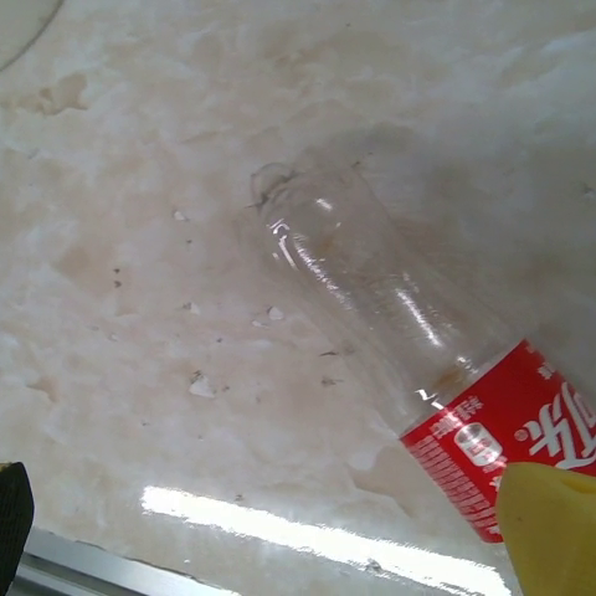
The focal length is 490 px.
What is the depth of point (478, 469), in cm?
15.9
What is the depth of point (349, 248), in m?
0.24
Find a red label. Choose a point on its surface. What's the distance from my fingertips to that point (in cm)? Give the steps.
Where the fingertips would meet: pixel (264, 487), depth: about 9.3 cm
Red label: pixel (509, 435), depth: about 15.5 cm
Forward = object depth - fingertip depth = 15.5 - 9.3 = 6.2 cm
Right of the fingertips: about 7.9 cm
Down from the fingertips: about 0.7 cm
Straight-line distance = sqrt(forward^2 + right^2 + down^2) = sqrt(6.2^2 + 7.9^2 + 0.7^2) = 10.1 cm
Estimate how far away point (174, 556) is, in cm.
26.0
